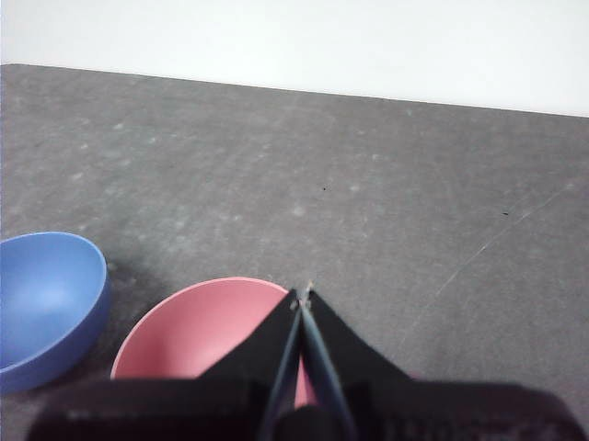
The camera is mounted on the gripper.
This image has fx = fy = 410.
Compute the depth of the red bowl at (198,331) in camera coordinates. [inches] No need to be exact. Write numbers in words.
Fourteen inches.
Estimate depth: the blue bowl at (46,302). [inches] No need to be exact. Write numbers in words.
Sixteen inches.
Is the spot at pixel (362,267) or the spot at pixel (548,152) the nearer one?
The spot at pixel (362,267).
Tell me if the spot at pixel (379,158) is farther away than the spot at pixel (510,367).
Yes.
what is distance of the spot at pixel (570,385) to the camera
[inches] No need to be exact. Write numbers in words.
Fourteen inches.
